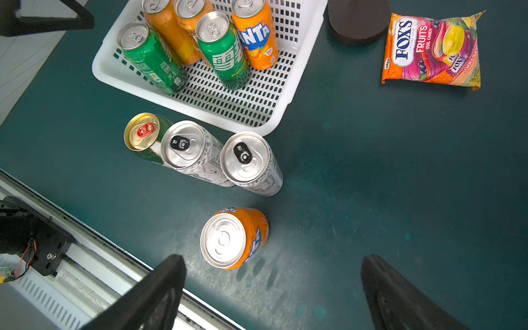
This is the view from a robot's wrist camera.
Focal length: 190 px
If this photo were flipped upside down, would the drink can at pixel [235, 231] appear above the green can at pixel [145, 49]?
yes
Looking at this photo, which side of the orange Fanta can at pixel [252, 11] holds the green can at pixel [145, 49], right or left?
left
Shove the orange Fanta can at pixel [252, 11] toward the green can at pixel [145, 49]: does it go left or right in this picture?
left
